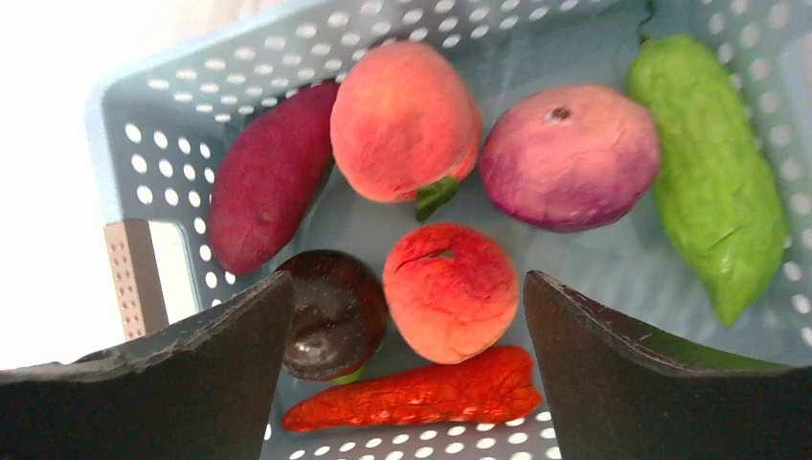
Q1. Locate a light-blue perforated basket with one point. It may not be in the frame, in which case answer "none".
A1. (164, 144)

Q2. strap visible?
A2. no

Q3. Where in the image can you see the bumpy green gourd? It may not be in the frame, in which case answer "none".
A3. (712, 172)

